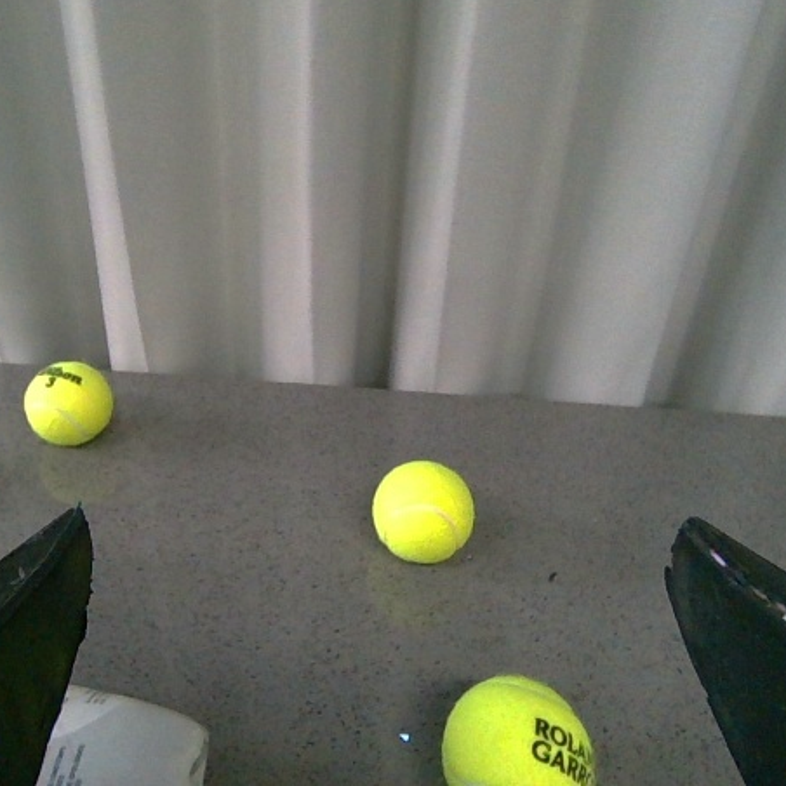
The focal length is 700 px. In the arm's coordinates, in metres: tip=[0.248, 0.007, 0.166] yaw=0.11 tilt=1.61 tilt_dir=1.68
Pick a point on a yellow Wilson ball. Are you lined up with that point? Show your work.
Yellow Wilson ball: at (513, 732)
Going straight down, the gripper lands: below the image
Offset right in the image ~ 0.076 m
Offset up in the image ~ 0.112 m
Image right, in the arm's axes = (cos(yaw), sin(yaw)) = (cos(0.11), sin(0.11)) = (0.994, 0.110)
Image up, in the arm's axes = (-sin(yaw), cos(yaw)) = (-0.110, 0.994)
Move = offset right * image right + offset up * image up = 0.076 * (0.994, 0.110) + 0.112 * (-0.110, 0.994) = (0.063, 0.120) m
Goal = tip + move = (0.248, 0.007) + (0.063, 0.120) = (0.311, 0.127) m
Length of the move = sqrt(0.063**2 + 0.120**2) = 0.136 m
Lined up (within 0.02 m)? 0.136 >= 0.02, so no
